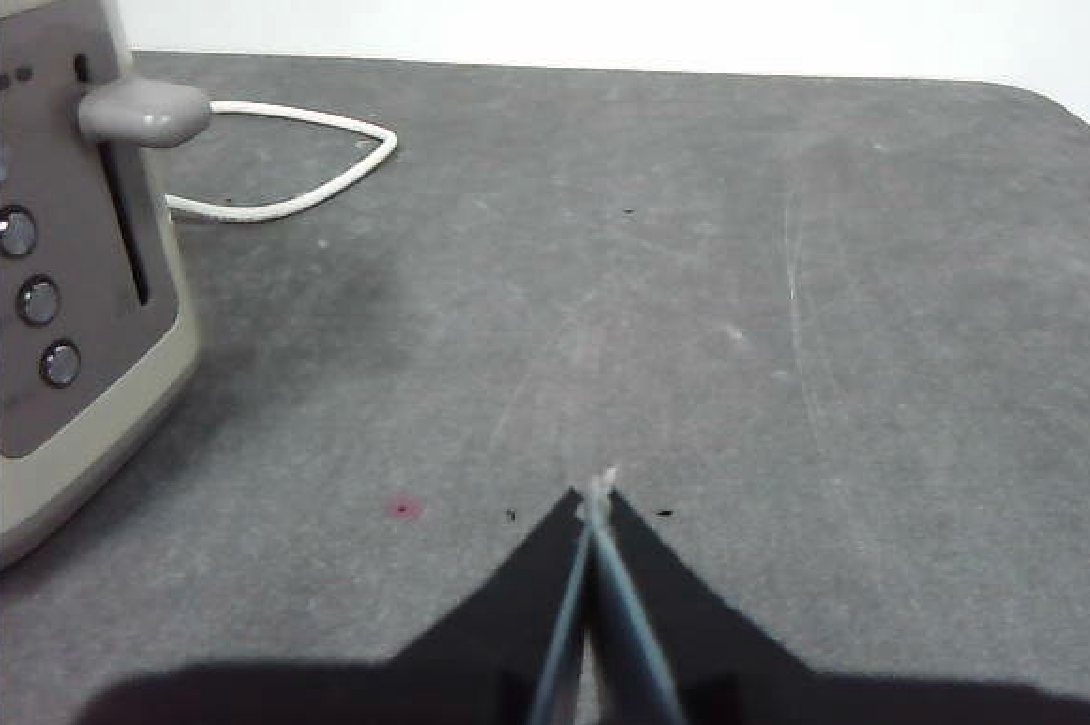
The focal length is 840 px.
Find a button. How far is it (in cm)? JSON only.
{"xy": [38, 301], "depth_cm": 22.9}
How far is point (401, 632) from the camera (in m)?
0.246
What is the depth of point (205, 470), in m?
0.295
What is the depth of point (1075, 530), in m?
0.295
